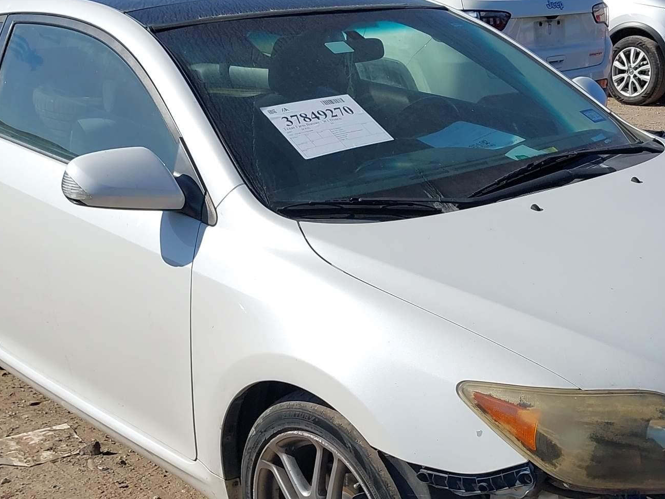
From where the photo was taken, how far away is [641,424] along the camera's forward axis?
89.0 inches

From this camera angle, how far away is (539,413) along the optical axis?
2.28m

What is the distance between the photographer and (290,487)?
2.88 m

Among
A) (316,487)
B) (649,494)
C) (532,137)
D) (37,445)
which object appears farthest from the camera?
(37,445)

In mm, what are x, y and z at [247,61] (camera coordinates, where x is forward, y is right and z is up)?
(3379, -260, 584)

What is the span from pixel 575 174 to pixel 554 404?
123cm

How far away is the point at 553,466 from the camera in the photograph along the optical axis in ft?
7.36

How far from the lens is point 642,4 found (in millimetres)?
11608

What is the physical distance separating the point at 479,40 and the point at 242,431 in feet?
6.10

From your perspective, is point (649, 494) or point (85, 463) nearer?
point (649, 494)

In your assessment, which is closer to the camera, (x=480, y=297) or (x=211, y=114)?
(x=480, y=297)

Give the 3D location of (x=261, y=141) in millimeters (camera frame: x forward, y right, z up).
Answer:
(3136, -203, 312)

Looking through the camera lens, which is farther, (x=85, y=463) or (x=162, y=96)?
(x=85, y=463)

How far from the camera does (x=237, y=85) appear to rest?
3.28m

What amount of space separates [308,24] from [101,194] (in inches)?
42.7

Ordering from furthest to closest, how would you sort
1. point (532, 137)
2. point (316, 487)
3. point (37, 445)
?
point (37, 445) → point (532, 137) → point (316, 487)

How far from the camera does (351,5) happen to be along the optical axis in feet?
12.6

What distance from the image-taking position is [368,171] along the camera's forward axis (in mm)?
3171

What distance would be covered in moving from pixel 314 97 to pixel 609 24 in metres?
9.16

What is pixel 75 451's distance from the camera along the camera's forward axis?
422 centimetres

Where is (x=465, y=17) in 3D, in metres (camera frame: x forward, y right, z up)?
(4.23, 0.53, 0.92)

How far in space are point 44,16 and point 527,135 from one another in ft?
5.79

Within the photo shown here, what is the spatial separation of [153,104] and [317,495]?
1.29m
